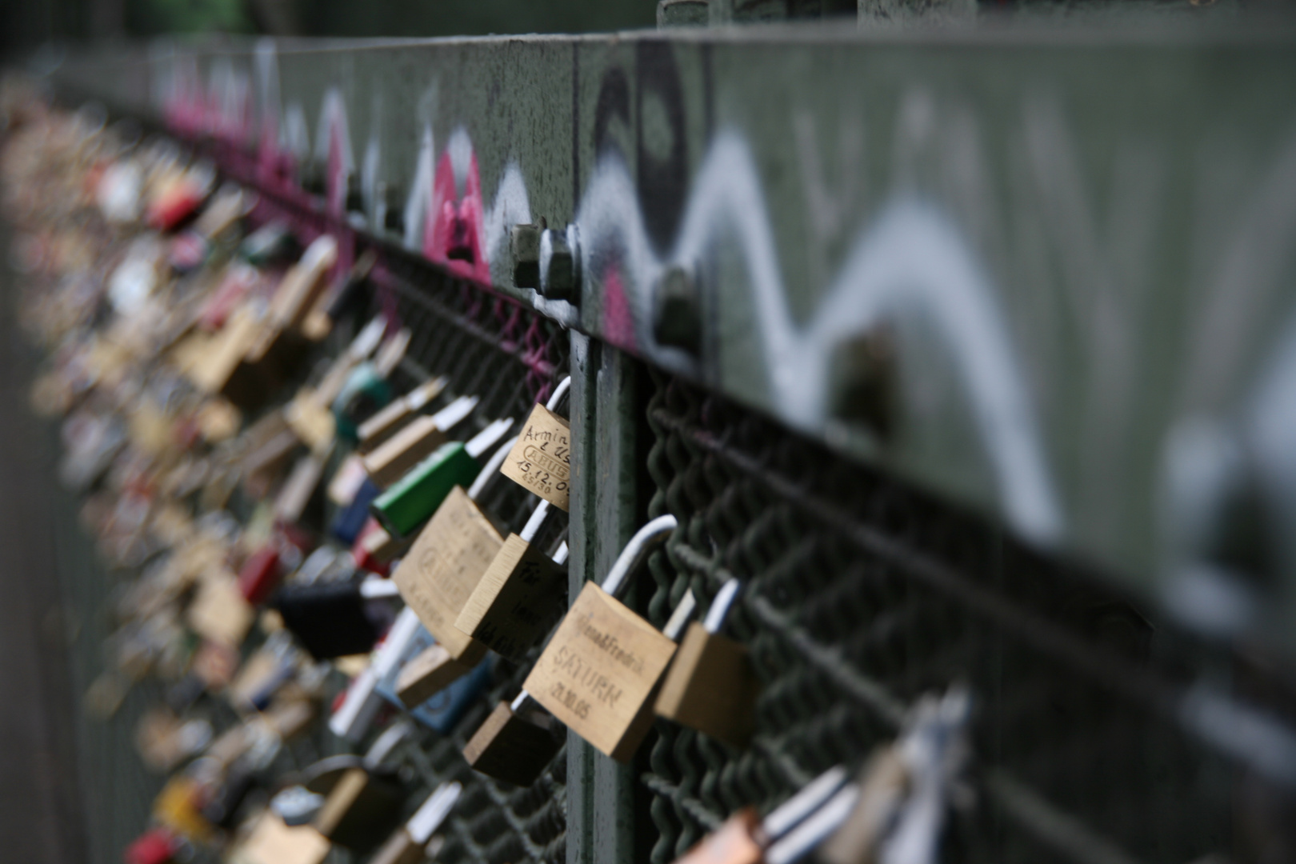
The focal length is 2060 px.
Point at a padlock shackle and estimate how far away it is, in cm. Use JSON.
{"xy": [804, 803], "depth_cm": 45.7}
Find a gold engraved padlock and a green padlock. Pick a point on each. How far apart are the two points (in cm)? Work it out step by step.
Gold engraved padlock: pixel (446, 586), depth ~ 62.2 cm
Green padlock: pixel (434, 481), depth ~ 66.9 cm
Difference in the image plane ~ 3.2 cm
Depth difference = 66.9 - 62.2 = 4.7 cm
Distance = sqrt(difference in the image plane**2 + depth difference**2) = sqrt(3.2**2 + 4.7**2) = 5.7 cm
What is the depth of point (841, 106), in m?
0.42
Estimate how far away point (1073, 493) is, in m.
0.37
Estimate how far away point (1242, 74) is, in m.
0.34
